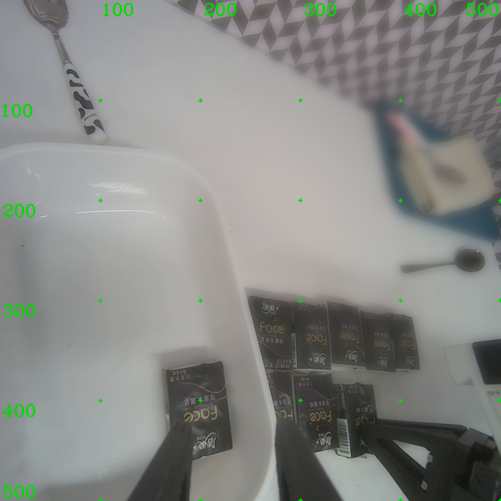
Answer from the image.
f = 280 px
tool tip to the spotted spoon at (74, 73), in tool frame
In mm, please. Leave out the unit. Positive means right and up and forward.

[-134, 117, 262]

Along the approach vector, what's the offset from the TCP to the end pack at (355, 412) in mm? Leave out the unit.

125

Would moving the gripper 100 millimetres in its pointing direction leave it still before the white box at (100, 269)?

yes

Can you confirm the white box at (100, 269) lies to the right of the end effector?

no

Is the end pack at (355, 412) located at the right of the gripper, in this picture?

yes

